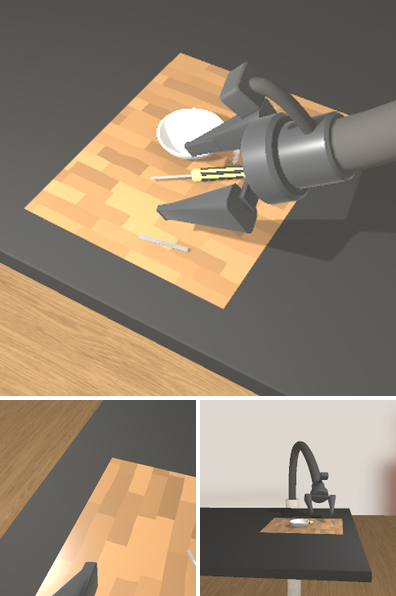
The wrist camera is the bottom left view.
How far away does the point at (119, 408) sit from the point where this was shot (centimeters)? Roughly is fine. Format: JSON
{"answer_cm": 36}
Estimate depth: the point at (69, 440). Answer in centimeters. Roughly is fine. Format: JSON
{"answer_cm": 187}
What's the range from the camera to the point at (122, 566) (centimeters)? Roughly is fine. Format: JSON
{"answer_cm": 20}
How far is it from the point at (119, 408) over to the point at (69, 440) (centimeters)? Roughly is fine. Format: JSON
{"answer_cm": 155}
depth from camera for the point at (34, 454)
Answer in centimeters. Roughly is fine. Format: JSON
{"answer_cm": 178}
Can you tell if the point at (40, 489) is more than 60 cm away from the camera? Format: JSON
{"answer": false}
